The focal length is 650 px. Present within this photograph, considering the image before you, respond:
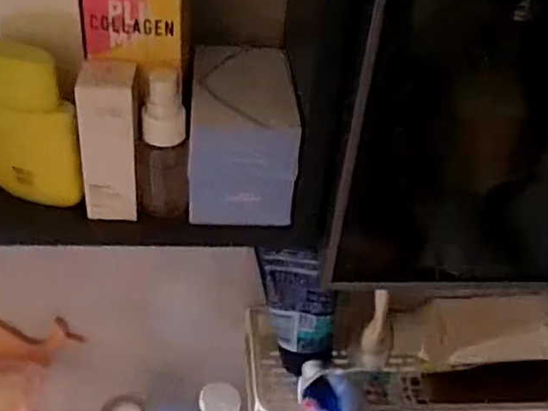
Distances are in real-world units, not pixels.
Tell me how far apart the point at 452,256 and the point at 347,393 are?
13.2 cm

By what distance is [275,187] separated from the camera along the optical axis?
38.4 cm

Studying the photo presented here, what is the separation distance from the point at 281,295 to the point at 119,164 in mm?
235

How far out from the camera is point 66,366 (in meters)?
0.610

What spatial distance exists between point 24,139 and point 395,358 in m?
0.397

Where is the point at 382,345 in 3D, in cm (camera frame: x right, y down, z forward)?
(9.5, 12.4, 58.8)

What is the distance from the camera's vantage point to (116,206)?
0.377 metres

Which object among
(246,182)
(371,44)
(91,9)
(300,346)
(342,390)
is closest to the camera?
(371,44)

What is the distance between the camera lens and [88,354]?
2.050 ft

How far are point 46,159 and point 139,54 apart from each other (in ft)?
0.269

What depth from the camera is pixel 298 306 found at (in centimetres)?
55.7

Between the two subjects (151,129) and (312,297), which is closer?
(151,129)

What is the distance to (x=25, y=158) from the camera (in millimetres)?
370

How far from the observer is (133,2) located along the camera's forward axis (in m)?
0.338

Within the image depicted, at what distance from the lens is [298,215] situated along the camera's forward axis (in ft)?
1.290

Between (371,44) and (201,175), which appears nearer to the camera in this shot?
(371,44)

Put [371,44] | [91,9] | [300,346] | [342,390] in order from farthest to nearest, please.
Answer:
1. [300,346]
2. [342,390]
3. [91,9]
4. [371,44]

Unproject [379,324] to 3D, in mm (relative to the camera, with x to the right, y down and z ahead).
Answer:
(88, 100, 557)

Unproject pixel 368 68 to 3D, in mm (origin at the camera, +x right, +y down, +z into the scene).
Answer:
(44, -64, 305)

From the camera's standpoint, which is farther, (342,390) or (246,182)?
(342,390)

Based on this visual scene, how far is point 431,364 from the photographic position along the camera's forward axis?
0.610 m

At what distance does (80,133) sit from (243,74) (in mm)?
109
